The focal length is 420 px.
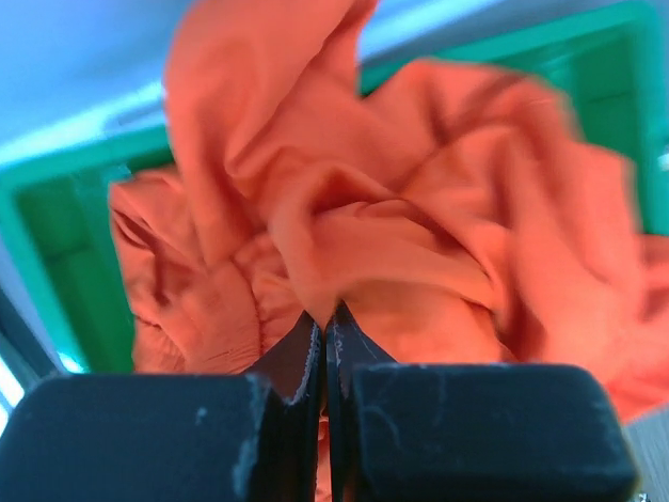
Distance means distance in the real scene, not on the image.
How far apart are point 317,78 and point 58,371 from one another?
257mm

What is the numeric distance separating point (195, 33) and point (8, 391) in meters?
0.267

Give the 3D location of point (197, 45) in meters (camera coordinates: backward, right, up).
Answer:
(-0.160, -0.052, 0.079)

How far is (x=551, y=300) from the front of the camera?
19.0 cm

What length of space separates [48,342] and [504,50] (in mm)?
328

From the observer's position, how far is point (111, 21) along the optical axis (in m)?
0.223

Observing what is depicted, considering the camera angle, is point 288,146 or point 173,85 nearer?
point 173,85

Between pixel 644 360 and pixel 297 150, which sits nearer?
pixel 297 150

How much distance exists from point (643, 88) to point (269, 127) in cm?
22.7

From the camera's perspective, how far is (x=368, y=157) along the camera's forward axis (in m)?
0.200

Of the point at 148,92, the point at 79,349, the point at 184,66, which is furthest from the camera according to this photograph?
the point at 148,92

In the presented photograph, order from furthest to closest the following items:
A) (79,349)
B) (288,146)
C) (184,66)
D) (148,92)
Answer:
1. (148,92)
2. (79,349)
3. (288,146)
4. (184,66)

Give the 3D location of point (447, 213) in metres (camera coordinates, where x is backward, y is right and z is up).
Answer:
(-0.188, 0.051, 0.017)

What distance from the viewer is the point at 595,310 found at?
196 millimetres

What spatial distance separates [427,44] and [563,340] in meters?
0.192

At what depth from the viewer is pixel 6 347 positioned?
0.274 metres

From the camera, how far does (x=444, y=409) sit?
1.25 inches

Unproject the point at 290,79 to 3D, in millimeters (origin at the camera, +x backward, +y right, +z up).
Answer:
(-179, -19, 73)

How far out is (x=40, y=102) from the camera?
0.241 meters

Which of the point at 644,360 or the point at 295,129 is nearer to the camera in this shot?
the point at 295,129

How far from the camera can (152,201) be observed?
22.9cm

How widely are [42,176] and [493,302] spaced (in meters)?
0.217

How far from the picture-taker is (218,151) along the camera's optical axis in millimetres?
180
